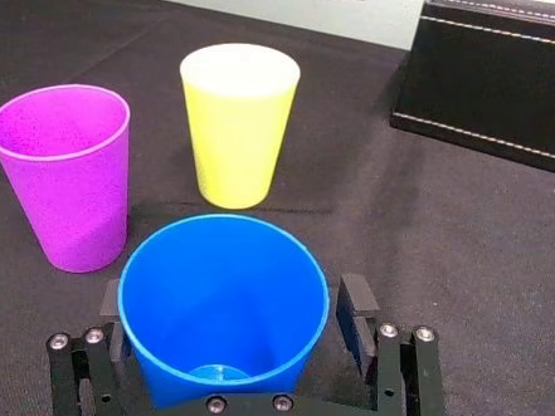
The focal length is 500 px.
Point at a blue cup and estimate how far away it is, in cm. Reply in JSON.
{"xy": [223, 294], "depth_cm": 19.4}
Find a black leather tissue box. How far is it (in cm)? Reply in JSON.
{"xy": [504, 69], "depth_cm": 30.8}
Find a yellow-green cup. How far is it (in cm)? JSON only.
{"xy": [243, 103], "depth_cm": 24.1}
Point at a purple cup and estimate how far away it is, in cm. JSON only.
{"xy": [58, 137], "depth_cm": 26.1}
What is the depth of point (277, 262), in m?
0.174
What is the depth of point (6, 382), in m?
0.210
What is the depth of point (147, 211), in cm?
29.7
